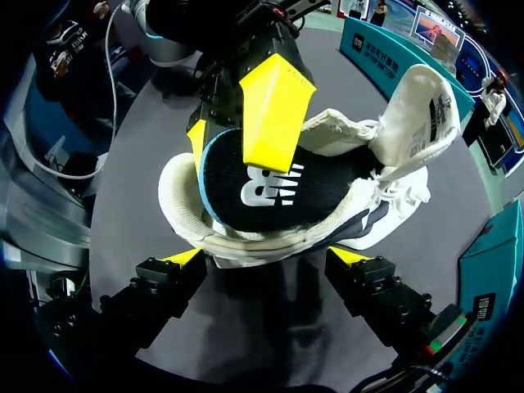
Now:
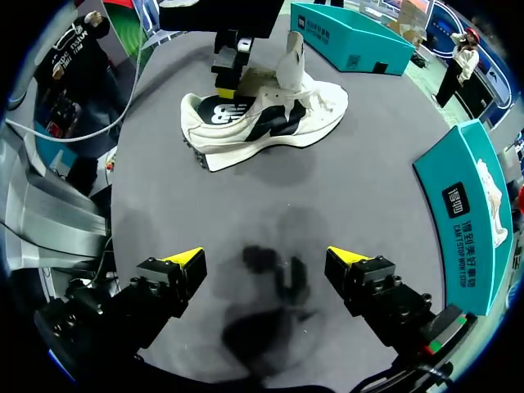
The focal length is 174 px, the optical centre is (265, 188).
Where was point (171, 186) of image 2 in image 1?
hidden
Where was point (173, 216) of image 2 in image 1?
hidden
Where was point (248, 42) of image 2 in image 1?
moved
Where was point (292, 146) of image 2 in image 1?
[347, 245]
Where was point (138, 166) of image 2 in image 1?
[120, 212]
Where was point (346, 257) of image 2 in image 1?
on the gripper
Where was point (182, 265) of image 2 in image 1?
on the gripper
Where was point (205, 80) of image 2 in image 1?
hidden
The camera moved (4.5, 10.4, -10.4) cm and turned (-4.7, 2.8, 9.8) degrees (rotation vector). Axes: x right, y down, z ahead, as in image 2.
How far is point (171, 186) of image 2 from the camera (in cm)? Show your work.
Same point in image 1: hidden, so can't triangulate
Depth by eye ~ 27.0 cm
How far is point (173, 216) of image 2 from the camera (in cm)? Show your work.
Same point in image 1: hidden, so can't triangulate
Depth by eye ~ 25.2 cm
